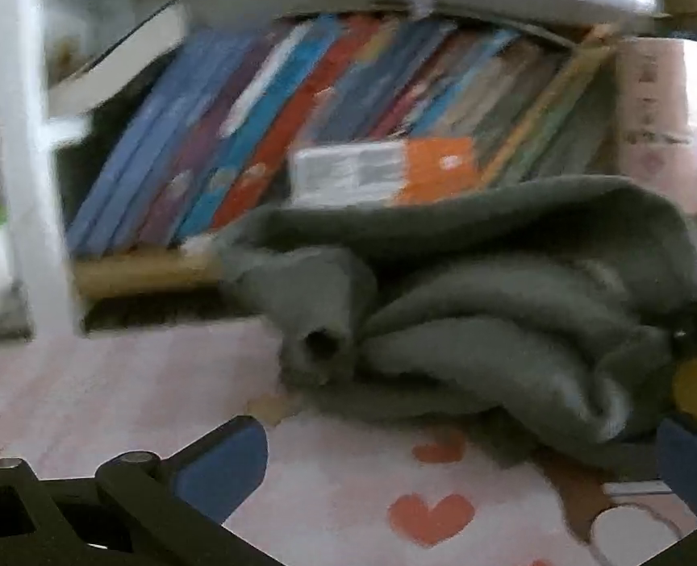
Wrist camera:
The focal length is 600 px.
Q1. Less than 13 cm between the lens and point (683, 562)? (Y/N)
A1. Y.

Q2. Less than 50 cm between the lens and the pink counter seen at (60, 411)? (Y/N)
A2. Y.

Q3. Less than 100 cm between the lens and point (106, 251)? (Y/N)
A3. Y.

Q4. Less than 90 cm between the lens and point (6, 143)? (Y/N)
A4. Y.

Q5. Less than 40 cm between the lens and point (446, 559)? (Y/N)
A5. Y.

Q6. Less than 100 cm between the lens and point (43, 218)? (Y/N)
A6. Y.

